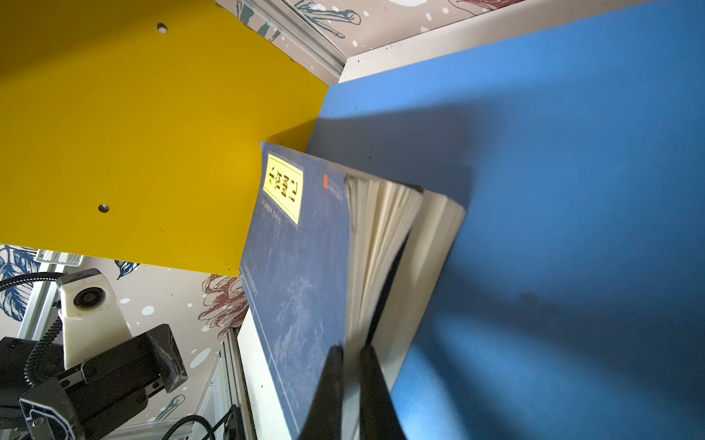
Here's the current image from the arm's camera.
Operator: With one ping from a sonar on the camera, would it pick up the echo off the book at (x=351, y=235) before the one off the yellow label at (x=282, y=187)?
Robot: yes
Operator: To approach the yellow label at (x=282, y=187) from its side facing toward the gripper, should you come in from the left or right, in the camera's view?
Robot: right
